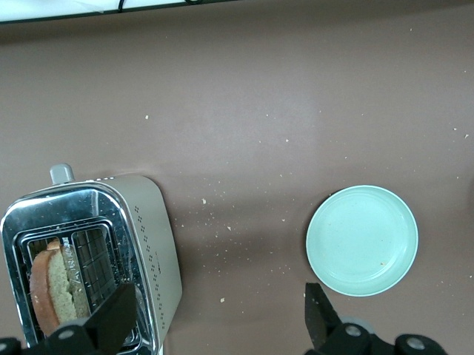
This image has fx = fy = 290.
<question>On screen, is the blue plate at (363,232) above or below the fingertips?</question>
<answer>In the image, the blue plate at (363,232) is above the fingertips.</answer>
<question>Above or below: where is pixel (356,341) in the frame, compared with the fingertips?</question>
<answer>In the frame, pixel (356,341) is below the fingertips.</answer>
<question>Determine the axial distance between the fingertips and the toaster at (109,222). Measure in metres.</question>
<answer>0.165 metres ahead.</answer>
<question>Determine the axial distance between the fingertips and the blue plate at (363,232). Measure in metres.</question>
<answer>0.348 metres ahead.</answer>
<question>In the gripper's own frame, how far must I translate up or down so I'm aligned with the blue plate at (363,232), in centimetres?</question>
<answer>Shift 6.2 centimetres down.</answer>
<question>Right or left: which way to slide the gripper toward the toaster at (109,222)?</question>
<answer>My answer: left.</answer>
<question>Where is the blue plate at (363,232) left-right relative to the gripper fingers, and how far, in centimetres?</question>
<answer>It's 23.3 centimetres to the right.</answer>
